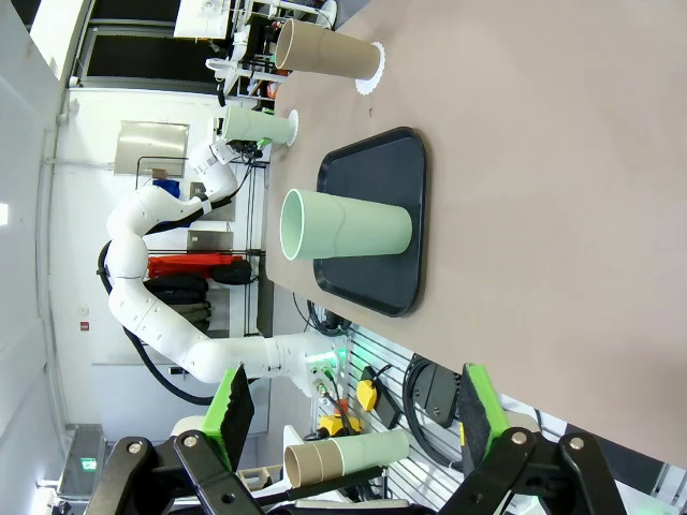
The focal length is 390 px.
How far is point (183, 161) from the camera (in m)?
3.91
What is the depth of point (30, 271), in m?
2.91
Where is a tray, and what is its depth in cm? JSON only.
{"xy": [380, 168], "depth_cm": 57.8}
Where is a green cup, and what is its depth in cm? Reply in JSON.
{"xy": [323, 225], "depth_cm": 44.2}
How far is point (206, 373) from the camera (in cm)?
85.4
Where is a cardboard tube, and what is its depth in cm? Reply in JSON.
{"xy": [308, 47], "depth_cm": 51.1}
